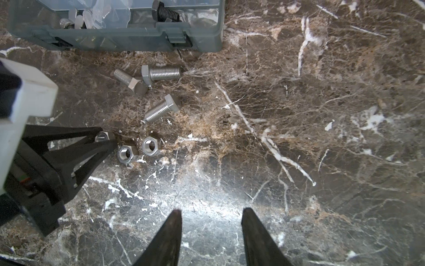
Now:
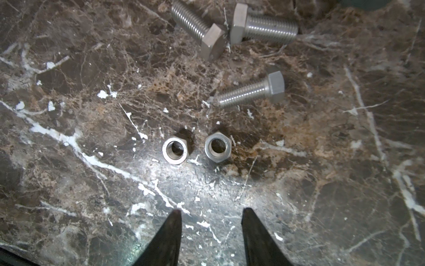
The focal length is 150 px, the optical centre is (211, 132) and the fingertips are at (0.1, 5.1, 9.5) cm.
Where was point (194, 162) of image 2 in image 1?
[141, 160]
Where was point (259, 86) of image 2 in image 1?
[164, 104]
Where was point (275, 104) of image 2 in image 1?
[182, 112]
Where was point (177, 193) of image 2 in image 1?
[133, 186]
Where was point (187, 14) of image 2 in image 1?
[122, 74]
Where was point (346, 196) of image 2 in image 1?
[238, 161]
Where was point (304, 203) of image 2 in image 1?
[214, 173]
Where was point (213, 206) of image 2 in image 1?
[157, 190]
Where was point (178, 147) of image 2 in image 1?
[128, 153]
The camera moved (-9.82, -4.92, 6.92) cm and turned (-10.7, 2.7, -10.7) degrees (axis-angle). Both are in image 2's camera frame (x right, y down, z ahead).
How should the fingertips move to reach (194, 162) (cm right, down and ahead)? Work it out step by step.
In image 1: (141, 160)
Lens distortion: small
With the camera's turn undone = (141, 160) rotated by (10.7, -2.7, 10.7) degrees = (131, 118)
Disparity in x = 131 − 194 = -63 px
Pixels from centre = 131 − 211 = -80 px
Depth = (focal length × move right − pixels from centre × move ahead) / disparity = (150 × (-9.82) − (-80) × 6.92) / (-63) = (-1473 − (-553.6)) / (-63) = -919.4 / (-63) = 14.6 cm
Right of the camera ≈ -1.6 cm
Down from the camera ≈ 2.7 cm
Offset = (right, down, depth) − fingertips = (-1.6, 2.7, 14.6) − (0.1, 5.1, 9.5) = (-1.7, -2.4, 5.1) cm
Would the fingertips close on that exact spot? no
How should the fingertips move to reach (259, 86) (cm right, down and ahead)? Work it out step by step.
In image 1: (164, 104)
Lens distortion: small
With the camera's turn undone = (164, 104) rotated by (10.7, -2.7, 10.7) degrees = (162, 63)
Disparity in x = 162 − 259 = -97 px
Pixels from centre = 162 − 211 = -49 px
Depth = (focal length × move right − pixels from centre × move ahead) / disparity = (150 × (-9.82) − (-49) × 6.92) / (-97) = (-1473 − (-339.08)) / (-97) = -1133.92 / (-97) = 11.7 cm
Right of the camera ≈ 3.7 cm
Down from the camera ≈ -3.3 cm
Offset = (right, down, depth) − fingertips = (3.7, -3.3, 11.7) − (0.1, 5.1, 9.5) = (3.6, -8.4, 2.2) cm
Would the fingertips close on that exact spot? no
